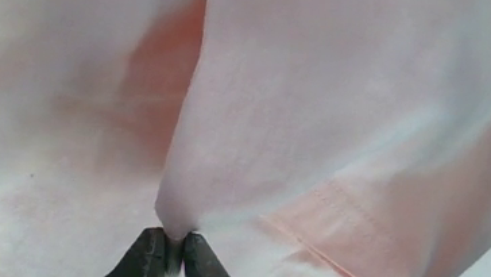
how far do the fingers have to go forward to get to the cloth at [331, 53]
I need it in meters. The approach depth from the fingertips to the cloth at [331, 53] is about 0.068 m.
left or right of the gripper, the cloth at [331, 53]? Relative to the end effector, the cloth at [331, 53] falls on the right.
